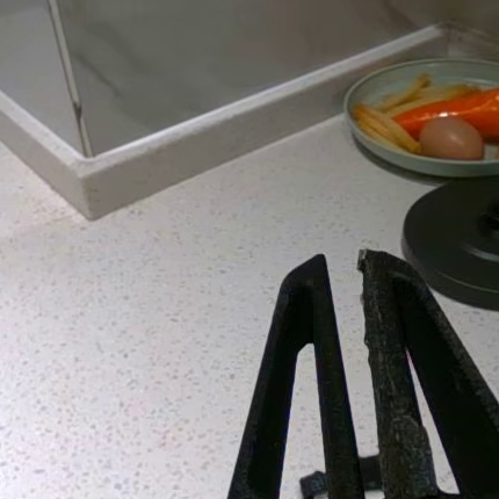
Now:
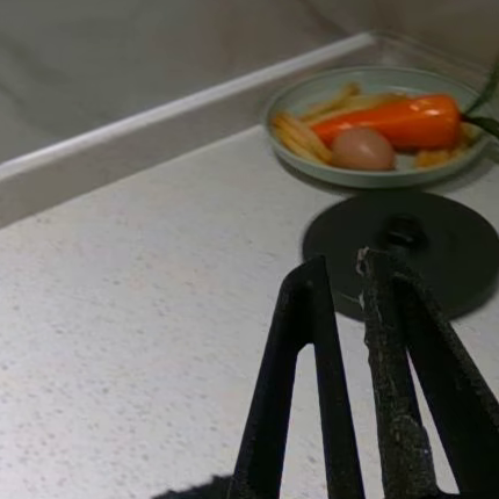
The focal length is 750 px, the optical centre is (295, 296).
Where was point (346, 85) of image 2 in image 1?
[418, 77]
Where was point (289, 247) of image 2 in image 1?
[388, 235]
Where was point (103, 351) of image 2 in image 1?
[222, 338]
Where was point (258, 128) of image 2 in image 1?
[338, 119]
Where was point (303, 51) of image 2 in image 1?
[375, 44]
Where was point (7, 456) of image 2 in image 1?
[146, 441]
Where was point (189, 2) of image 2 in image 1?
out of view
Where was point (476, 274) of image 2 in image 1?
out of view
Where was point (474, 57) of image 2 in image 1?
out of view
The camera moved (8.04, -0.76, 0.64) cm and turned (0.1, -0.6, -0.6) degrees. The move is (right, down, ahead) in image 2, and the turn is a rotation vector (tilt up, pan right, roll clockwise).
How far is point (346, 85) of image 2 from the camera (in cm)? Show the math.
Match in image 1: (418, 77)
Lens distortion: small
Without the rotation = (418, 77) rotated by (-0.1, 0.6, 0.6) degrees = (428, 79)
Shift in x = 428 - 346 = 82 px
Pixels from centre = 428 - 295 = 133 px
Depth = (focal length * move right - pixels from centre * move ahead) / shift = (750 * 8.04 - 133 * 0.64) / 82 = (6030 - 85.12) / 82 = 5944.88 / 82 = 72.5 cm
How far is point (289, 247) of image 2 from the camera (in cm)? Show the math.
Match in image 1: (388, 235)
Lens distortion: small
Without the rotation = (388, 235) rotated by (-0.1, 0.6, 0.6) degrees = (397, 237)
Shift in x = 397 - 289 = 108 px
Pixels from centre = 397 - 295 = 102 px
Depth = (focal length * move right - pixels from centre * move ahead) / shift = (750 * 8.04 - 102 * 0.64) / 108 = (6030 - 65.28) / 108 = 5964.72 / 108 = 55.2 cm
